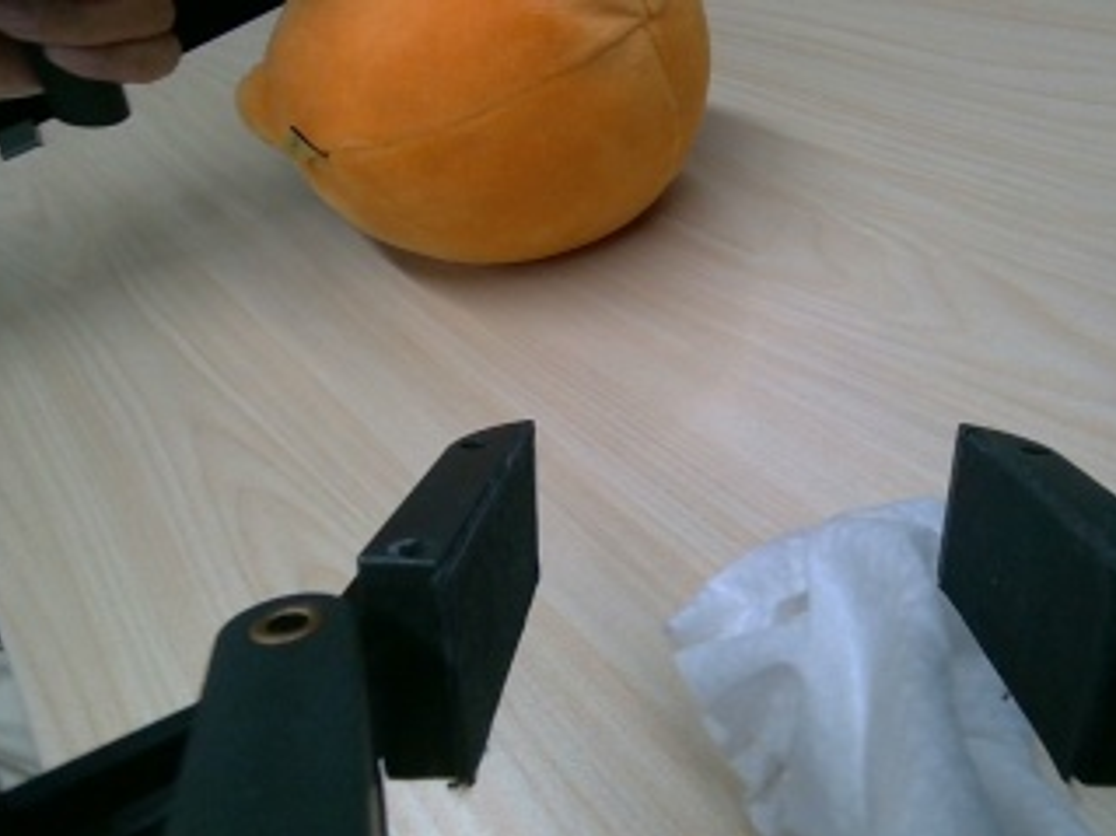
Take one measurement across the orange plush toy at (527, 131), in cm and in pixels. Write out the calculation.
Actual span ≈ 14.3 cm
Edges: (253, 131), (694, 131)
Span in the image = 694 - 253 = 441 px
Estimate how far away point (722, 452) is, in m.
0.195
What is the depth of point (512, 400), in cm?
22.3
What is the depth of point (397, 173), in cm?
21.5
